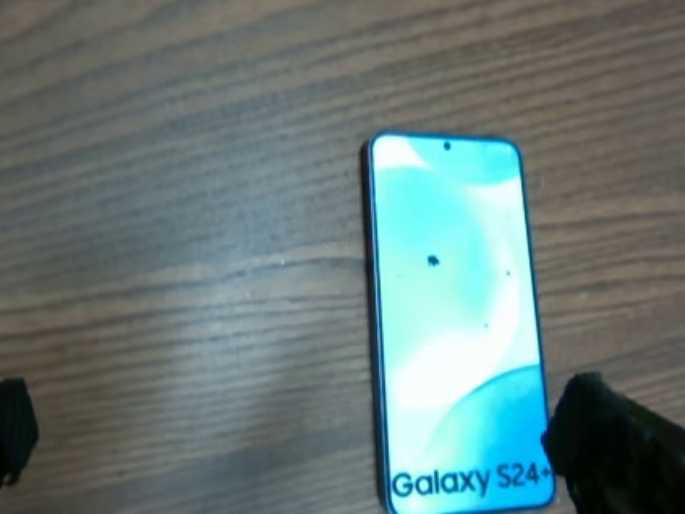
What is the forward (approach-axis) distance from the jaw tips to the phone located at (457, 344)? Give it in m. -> roughly 0.103 m
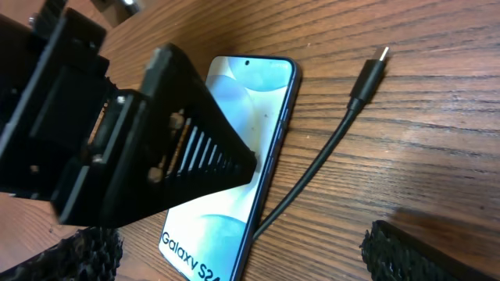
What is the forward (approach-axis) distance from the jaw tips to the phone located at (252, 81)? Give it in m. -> roughly 0.090 m
